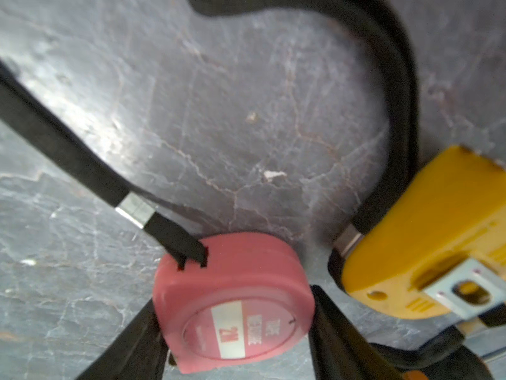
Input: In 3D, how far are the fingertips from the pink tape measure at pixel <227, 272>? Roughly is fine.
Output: 4 cm
